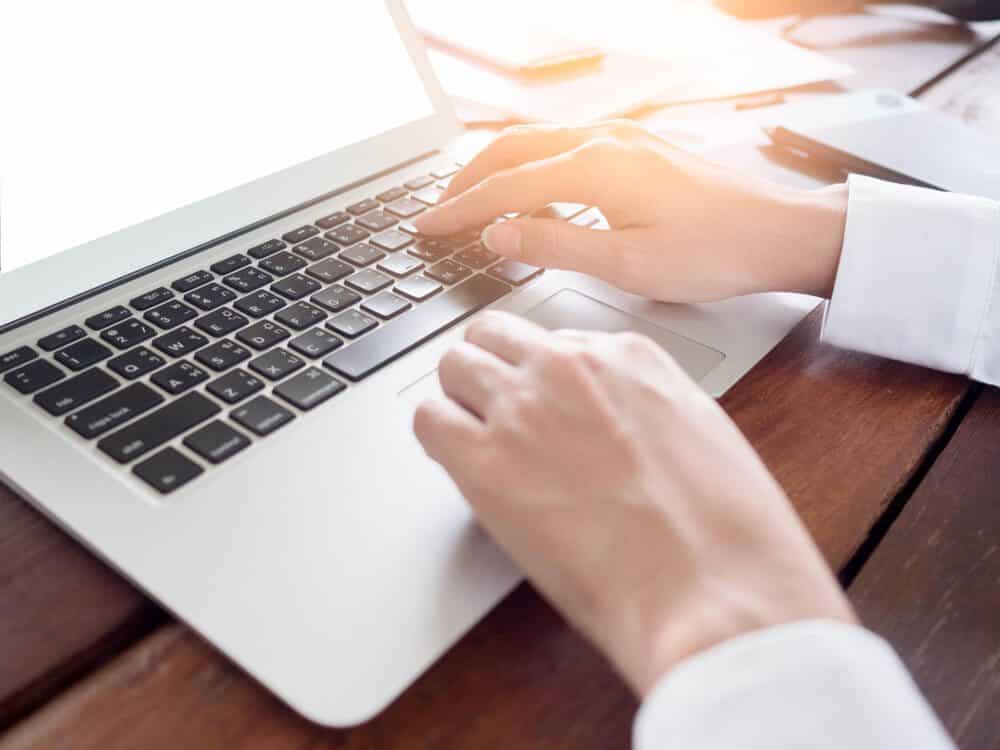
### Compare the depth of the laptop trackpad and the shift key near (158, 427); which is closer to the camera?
shift key

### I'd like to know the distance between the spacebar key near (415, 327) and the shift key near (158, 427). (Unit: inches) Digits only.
3.9

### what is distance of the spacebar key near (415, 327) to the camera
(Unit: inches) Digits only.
18.2

